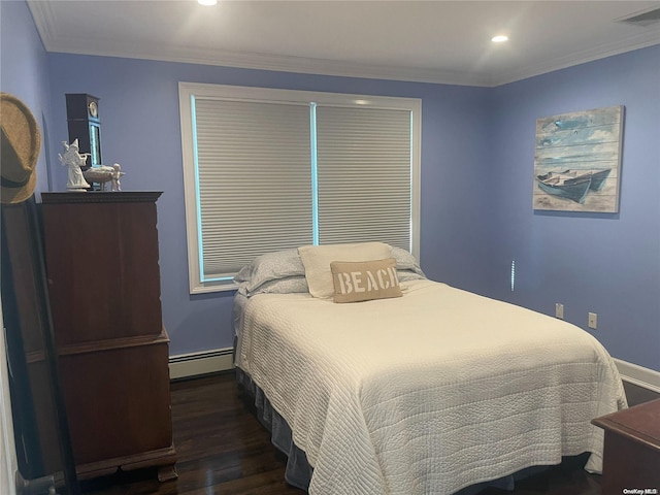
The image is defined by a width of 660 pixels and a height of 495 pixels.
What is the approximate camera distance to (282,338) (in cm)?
254

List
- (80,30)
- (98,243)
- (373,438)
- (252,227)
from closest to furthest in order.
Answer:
(373,438), (98,243), (80,30), (252,227)

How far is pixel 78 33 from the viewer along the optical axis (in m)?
2.95

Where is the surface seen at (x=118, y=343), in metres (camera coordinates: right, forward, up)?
(-0.97, 2.21, -0.44)

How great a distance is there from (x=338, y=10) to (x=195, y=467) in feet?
8.27

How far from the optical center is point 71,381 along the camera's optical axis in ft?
7.02

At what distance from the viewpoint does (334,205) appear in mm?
3977

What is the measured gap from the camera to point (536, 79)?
3.99 m

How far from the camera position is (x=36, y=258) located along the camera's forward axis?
1.76m

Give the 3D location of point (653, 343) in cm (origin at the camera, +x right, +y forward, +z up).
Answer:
(219, 327, -65)

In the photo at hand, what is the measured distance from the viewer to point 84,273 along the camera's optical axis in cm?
214

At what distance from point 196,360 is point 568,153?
127 inches

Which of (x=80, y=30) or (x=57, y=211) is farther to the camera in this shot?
(x=80, y=30)

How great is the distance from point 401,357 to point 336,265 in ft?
3.89

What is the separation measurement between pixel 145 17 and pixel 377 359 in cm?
224

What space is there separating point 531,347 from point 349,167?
2245 millimetres

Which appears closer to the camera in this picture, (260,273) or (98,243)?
(98,243)

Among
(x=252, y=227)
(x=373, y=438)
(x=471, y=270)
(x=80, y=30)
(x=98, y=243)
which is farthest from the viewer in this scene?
(x=471, y=270)

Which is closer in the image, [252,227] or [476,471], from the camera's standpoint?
[476,471]

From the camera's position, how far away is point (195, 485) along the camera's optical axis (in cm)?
231

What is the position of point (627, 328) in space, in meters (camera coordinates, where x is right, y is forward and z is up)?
(2.11, 3.42, -0.57)

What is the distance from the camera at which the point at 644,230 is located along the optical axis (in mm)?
3266

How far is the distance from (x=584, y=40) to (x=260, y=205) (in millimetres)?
2551
